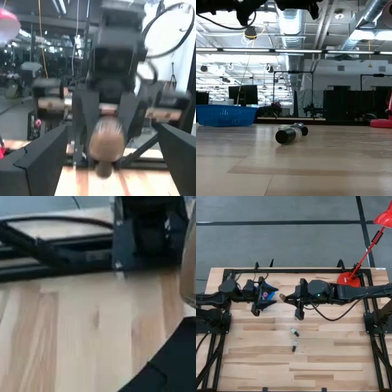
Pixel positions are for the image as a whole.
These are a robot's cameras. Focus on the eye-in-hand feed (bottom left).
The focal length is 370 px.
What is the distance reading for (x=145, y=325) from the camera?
0.485m

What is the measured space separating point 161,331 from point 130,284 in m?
0.098

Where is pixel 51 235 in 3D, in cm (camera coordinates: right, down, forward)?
(-7.4, -10.1, 65.7)

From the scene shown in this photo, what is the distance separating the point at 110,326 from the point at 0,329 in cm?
14.6

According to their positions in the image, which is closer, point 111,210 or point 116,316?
point 116,316

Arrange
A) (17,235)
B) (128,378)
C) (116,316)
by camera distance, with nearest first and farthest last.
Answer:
(128,378), (116,316), (17,235)

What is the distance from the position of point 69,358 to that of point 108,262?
0.161 meters

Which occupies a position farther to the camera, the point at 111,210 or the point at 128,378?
the point at 111,210

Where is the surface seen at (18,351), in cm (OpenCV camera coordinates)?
(-9.4, 7.1, 50.3)

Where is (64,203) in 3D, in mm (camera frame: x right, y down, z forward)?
(-189, -536, 2254)

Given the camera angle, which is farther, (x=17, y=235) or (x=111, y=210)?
(x=111, y=210)

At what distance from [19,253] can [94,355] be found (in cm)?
22.8

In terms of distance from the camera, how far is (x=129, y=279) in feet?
1.812

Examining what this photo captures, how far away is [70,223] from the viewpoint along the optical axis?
2.201 ft

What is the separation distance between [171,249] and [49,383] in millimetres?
247

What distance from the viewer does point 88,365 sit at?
1.524 feet

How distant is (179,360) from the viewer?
75mm

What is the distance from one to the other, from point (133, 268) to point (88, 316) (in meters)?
0.092

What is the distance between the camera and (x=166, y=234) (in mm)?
529

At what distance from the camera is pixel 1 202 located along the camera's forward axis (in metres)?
2.375

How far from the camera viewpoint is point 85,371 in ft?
1.507

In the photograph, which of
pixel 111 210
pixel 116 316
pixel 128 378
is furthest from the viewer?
pixel 111 210

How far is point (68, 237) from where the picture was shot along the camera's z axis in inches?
24.56
